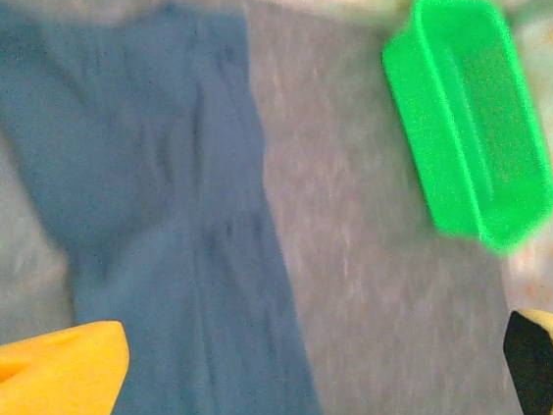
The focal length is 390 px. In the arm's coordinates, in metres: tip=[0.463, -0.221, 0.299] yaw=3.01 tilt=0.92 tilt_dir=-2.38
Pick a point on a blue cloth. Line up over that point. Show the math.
Blue cloth: pixel (131, 126)
Going straight down, the gripper lands at: (98, 289)
Error right in the picture ≈ 0.013 m
Error up in the picture ≈ 0.144 m
Picture right, in the arm's axes = (cos(yaw), sin(yaw)) = (cos(3.01), sin(3.01)) = (-0.991, 0.131)
Picture up, in the arm's axes = (-sin(yaw), cos(yaw)) = (-0.131, -0.991)
Move = error right × picture right + error up × picture up = 0.013 × (-0.991, 0.131) + 0.144 × (-0.131, -0.991) = (-0.032, -0.141) m
New position = tip + move = (0.463, -0.221) + (-0.032, -0.141) = (0.431, -0.362) m
Distance to move = √((-0.032)² + (-0.141)²) = 0.145 m
Lined up already (within 0.02 m)? 0.145 ≥ 0.02, so no
